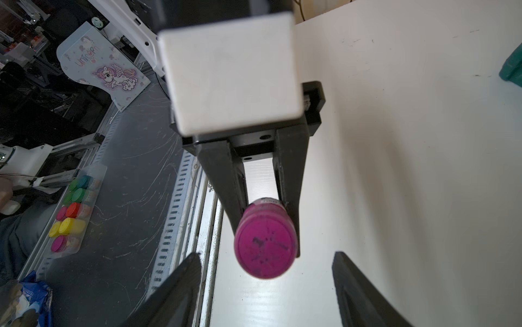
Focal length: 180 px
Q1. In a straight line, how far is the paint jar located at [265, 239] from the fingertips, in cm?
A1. 1.2 cm

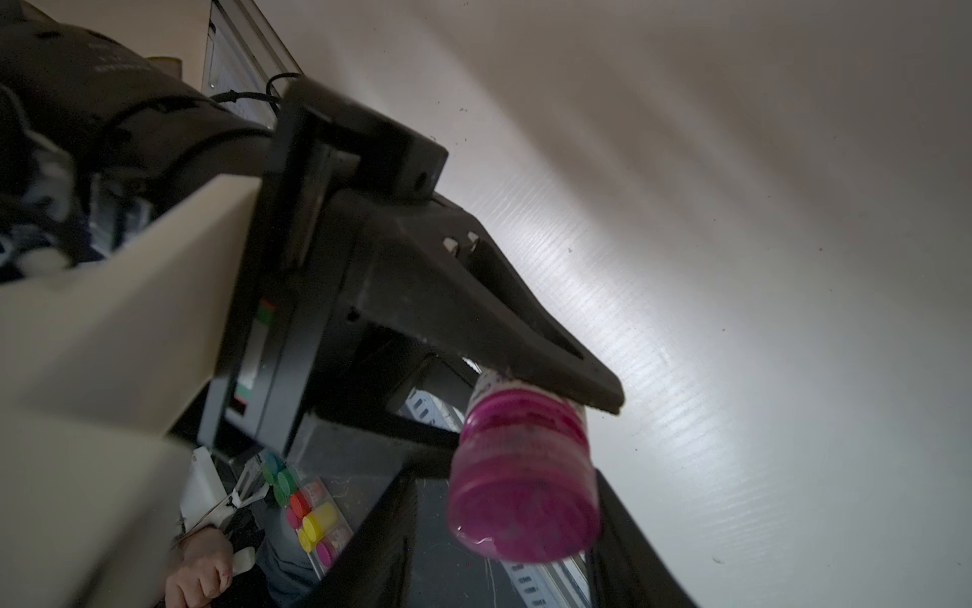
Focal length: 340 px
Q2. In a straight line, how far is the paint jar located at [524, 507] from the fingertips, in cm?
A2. 2.6 cm

